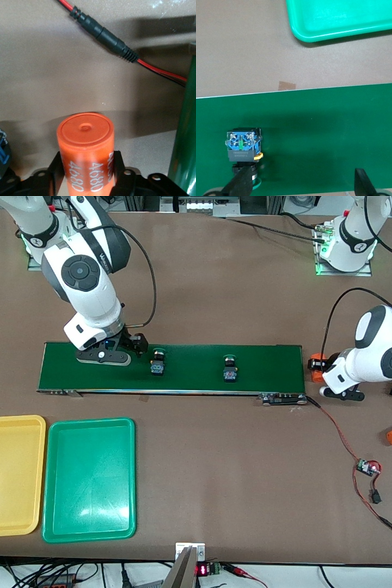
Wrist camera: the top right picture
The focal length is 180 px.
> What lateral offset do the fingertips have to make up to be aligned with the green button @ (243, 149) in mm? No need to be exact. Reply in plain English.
77mm to the left to line up with the green button @ (243, 149).
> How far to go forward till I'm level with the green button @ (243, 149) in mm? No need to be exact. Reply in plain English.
49mm.
